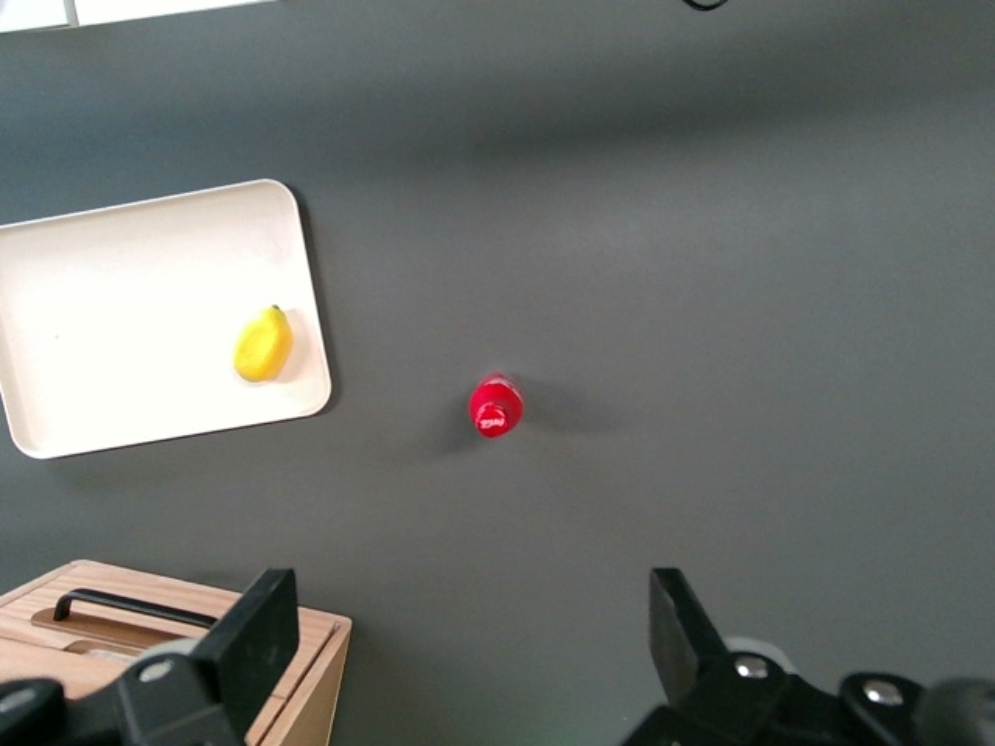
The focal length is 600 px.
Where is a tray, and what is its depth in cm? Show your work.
Position in the image: (129, 302)
Opposite edges: (133, 204), (175, 435)
Size in the image = √((175 − 133)² + (435 − 204)²) = 235 px
True size ≈ 26.5 cm
Depth = focal length × true size ÷ size in the image = 600 × 26.5 ÷ 235 = 67.7 cm
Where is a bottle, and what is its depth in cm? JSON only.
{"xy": [495, 400], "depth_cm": 56.3}
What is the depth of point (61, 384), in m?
0.68
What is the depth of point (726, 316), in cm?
67.7
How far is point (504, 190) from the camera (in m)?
0.67
